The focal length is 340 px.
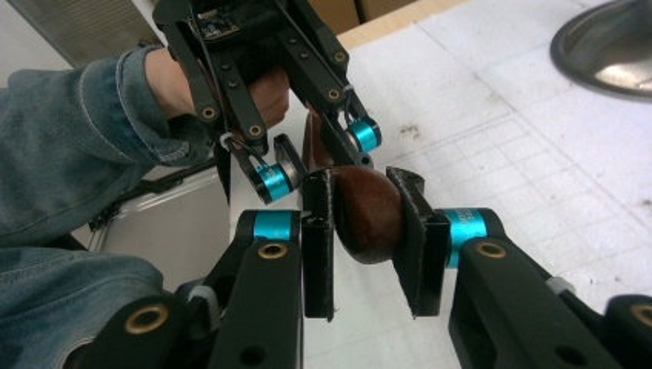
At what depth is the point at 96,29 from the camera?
2133 millimetres

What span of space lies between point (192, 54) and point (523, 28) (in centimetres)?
31.6

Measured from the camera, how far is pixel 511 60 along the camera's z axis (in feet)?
0.97

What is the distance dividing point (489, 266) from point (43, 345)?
333 mm

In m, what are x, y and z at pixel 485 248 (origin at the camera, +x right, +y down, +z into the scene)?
(0.034, 0.014, 0.071)

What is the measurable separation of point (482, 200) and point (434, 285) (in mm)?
158

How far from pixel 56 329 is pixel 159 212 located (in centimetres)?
126.1

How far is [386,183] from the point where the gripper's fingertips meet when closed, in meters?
0.02

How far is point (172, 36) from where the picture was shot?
0.16m

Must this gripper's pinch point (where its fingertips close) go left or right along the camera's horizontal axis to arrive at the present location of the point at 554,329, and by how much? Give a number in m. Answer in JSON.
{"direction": "right", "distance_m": 0.025}

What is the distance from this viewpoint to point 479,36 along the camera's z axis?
338 millimetres

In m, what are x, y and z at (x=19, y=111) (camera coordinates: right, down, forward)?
(-0.239, -0.056, 0.258)

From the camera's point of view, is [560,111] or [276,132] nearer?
[560,111]

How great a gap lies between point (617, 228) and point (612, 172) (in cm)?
4.0

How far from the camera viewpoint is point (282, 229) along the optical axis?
3.12 inches

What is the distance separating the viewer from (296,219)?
82 millimetres

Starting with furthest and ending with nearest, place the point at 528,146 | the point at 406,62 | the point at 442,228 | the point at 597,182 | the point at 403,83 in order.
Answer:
1. the point at 406,62
2. the point at 403,83
3. the point at 528,146
4. the point at 597,182
5. the point at 442,228

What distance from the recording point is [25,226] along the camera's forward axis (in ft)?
0.95

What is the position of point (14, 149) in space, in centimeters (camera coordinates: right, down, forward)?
(-24.6, -2.7, 26.2)

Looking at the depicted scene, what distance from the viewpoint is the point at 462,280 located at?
0.07 m

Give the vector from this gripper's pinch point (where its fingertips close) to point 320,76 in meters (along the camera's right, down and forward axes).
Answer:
(-0.012, -0.060, 0.053)

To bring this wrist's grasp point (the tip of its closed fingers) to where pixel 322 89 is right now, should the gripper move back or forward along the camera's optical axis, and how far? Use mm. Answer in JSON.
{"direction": "forward", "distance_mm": 50}

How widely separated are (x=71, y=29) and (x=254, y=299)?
278.4 centimetres

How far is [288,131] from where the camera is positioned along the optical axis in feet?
1.12

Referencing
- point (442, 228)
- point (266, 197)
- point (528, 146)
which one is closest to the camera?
point (442, 228)

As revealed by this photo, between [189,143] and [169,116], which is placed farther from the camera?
[189,143]

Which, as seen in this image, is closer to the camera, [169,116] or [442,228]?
[442,228]
